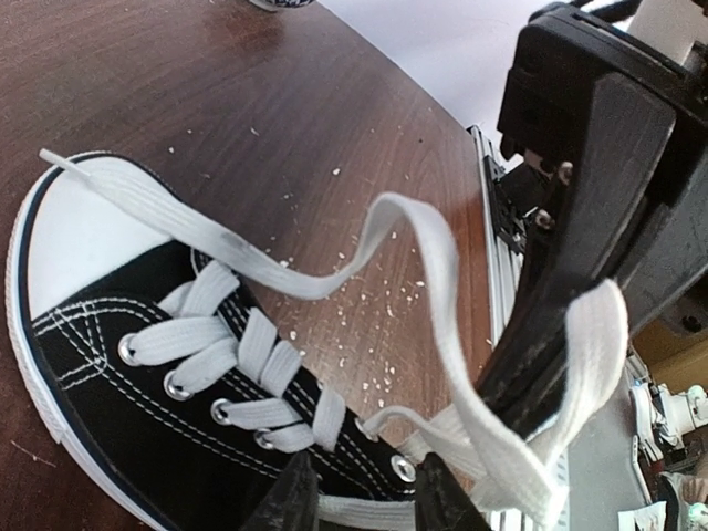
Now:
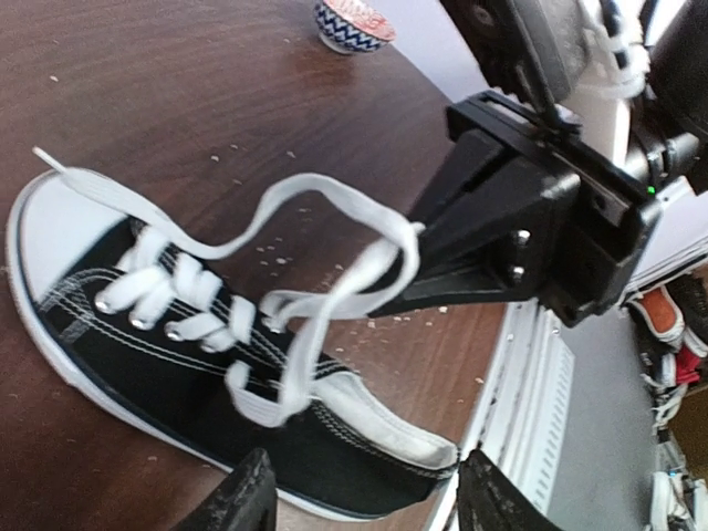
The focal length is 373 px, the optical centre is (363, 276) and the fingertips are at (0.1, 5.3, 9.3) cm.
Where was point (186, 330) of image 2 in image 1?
[240, 414]
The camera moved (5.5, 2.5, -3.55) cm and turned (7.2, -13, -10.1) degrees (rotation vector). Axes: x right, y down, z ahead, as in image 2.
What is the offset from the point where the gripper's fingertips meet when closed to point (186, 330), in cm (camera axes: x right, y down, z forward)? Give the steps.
Same point in image 1: (240, 414)
Lens distortion: significant, but it mostly cancels in the depth
Without the rotation = (240, 414) rotated by (-7.2, 13, 10.1) degrees = (299, 444)
Disparity in y = 444 − 330 = 114 px
Pixels from centre = 444 − 276 = 168 px
Depth = (focal length × move down − pixels from centre × move ahead) ÷ disparity = (373 × 2.5 − 168 × (-3.55)) ÷ 114 = (932.5 − (-596.4)) ÷ 114 = 1528.9 ÷ 114 = 13.4 cm
Right of the camera ≈ -6.9 cm
Down from the camera ≈ 2.1 cm
Offset = (right, down, depth) − fingertips = (-6.9, 2.1, 13.4) − (0.1, 5.3, 9.3) = (-7.0, -3.2, 4.1) cm
Between the fingers? no
